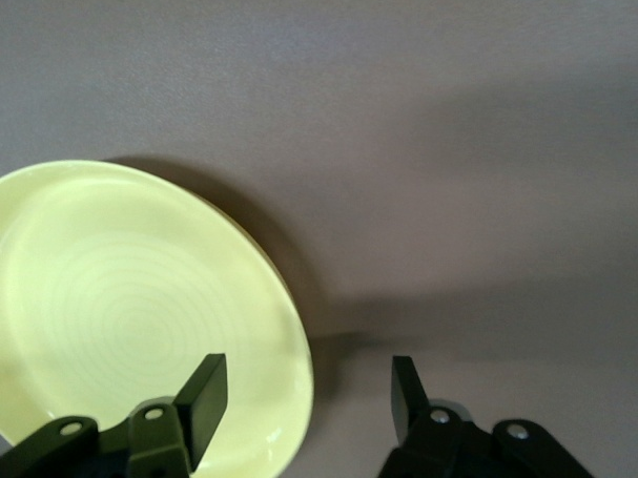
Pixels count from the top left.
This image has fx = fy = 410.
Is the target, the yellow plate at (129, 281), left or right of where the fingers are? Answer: Left
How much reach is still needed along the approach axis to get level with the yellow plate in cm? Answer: Around 3 cm
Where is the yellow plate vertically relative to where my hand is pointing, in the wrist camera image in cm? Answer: Up by 3 cm
